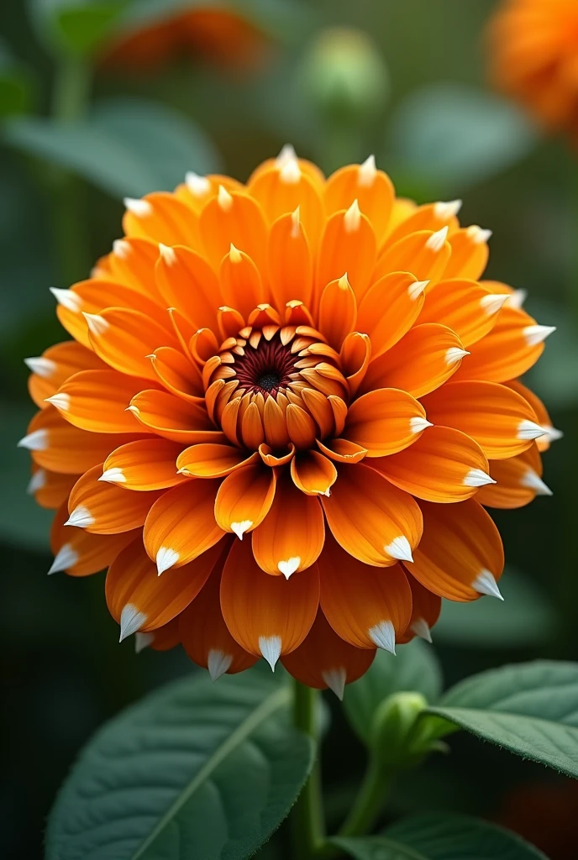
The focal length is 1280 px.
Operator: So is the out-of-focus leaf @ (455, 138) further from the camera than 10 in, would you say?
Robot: yes
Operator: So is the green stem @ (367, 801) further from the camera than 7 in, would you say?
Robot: yes
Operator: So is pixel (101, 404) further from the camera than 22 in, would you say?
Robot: no
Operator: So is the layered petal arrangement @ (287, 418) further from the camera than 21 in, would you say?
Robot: no
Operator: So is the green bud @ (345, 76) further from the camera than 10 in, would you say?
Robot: yes
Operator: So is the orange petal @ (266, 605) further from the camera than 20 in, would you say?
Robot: no
